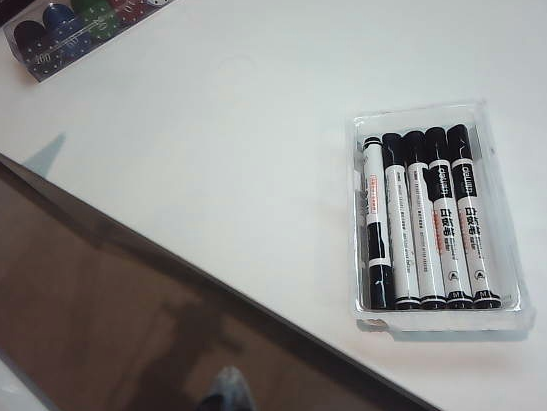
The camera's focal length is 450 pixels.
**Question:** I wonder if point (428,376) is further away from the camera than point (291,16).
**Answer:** no

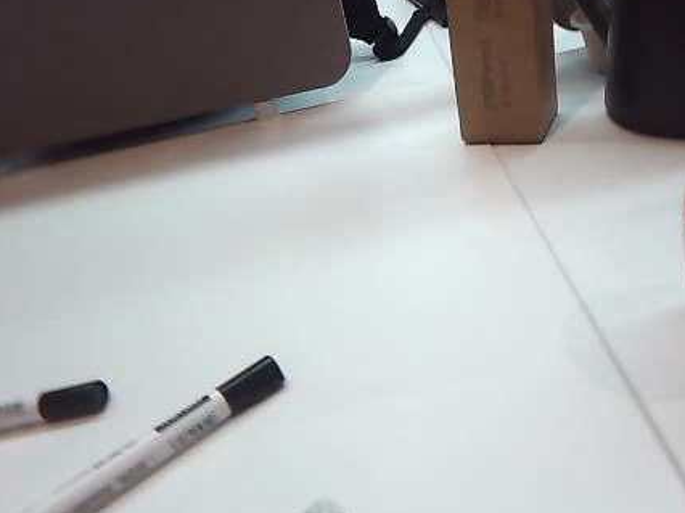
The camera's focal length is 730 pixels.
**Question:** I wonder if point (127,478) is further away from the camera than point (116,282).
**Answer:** no

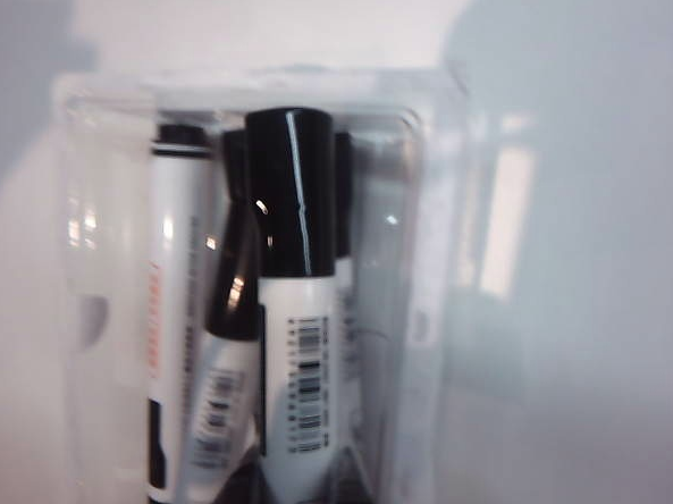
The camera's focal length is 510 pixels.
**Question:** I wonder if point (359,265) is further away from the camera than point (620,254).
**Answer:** yes

